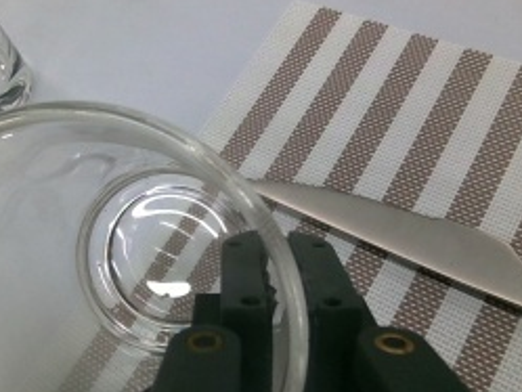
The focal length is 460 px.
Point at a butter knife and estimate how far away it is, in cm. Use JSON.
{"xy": [443, 248], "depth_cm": 15.7}
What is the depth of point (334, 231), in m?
0.170
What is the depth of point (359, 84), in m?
0.192
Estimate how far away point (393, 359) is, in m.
0.067
